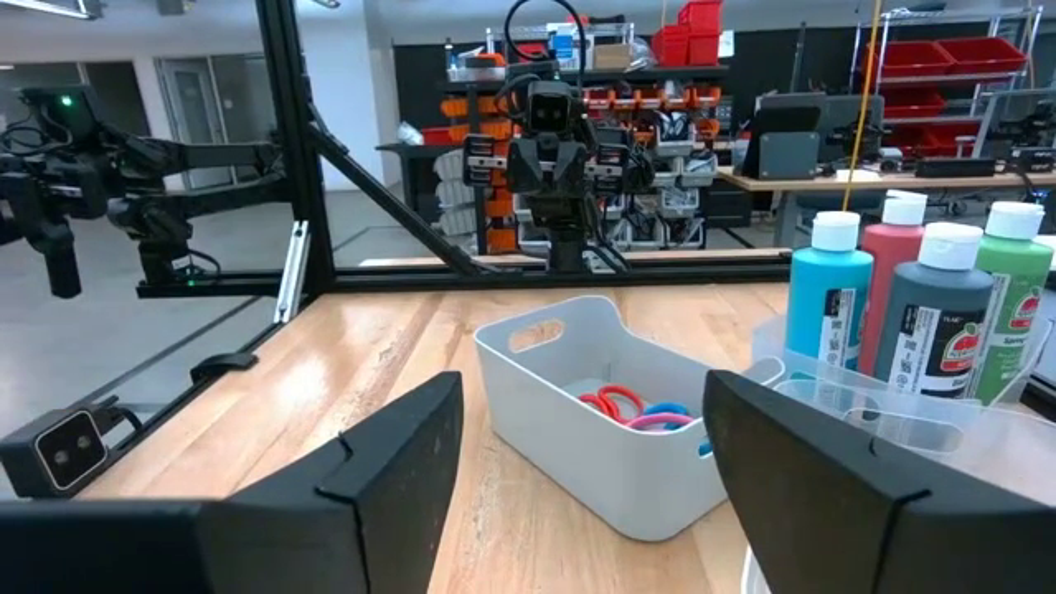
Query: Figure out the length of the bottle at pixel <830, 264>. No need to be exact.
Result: ~0.10 m
